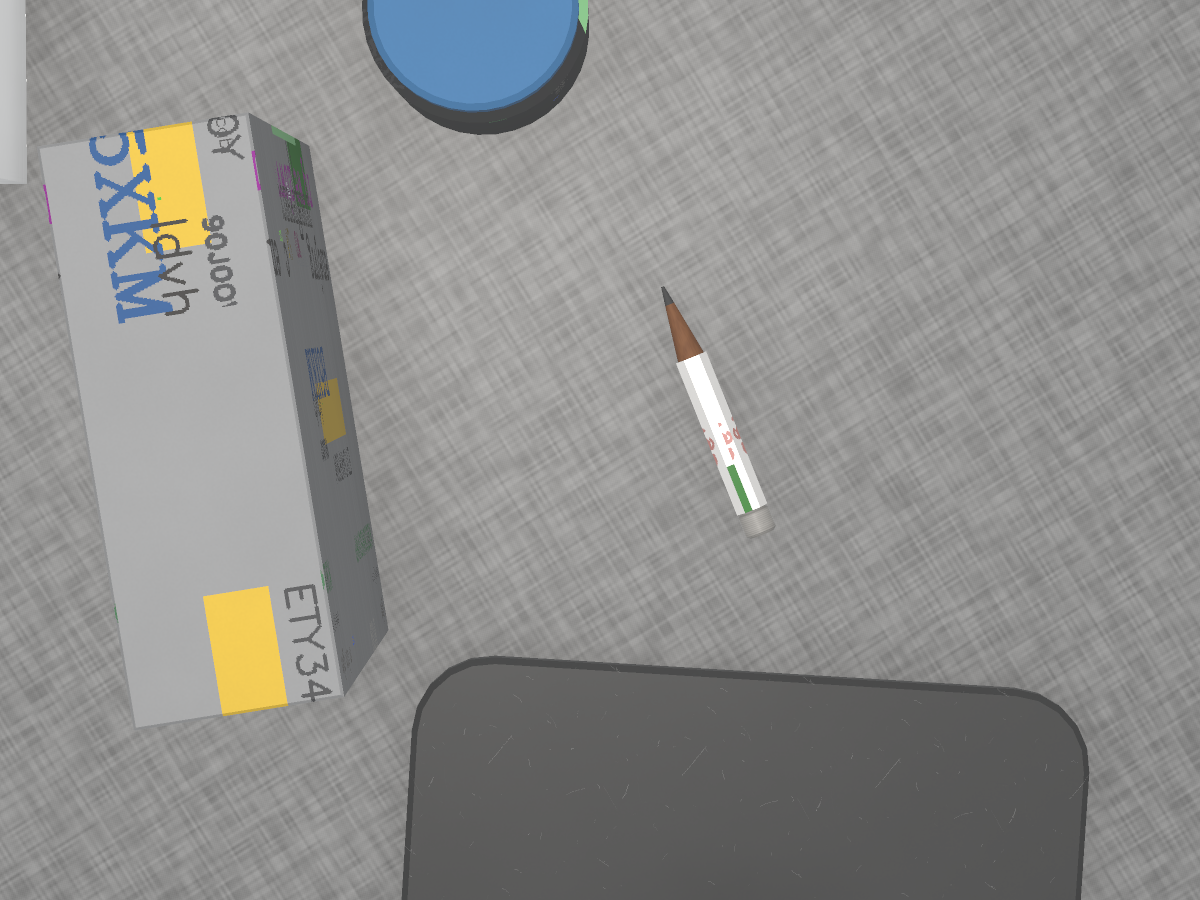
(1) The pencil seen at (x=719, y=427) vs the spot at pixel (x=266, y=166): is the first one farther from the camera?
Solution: Yes
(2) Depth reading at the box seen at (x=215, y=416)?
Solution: Approximately 1.02 m
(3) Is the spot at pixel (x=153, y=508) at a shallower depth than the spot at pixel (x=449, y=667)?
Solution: Yes
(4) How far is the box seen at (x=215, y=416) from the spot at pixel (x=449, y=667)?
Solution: Approximately 0.23 m
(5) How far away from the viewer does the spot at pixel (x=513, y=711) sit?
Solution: Approximately 1.22 m
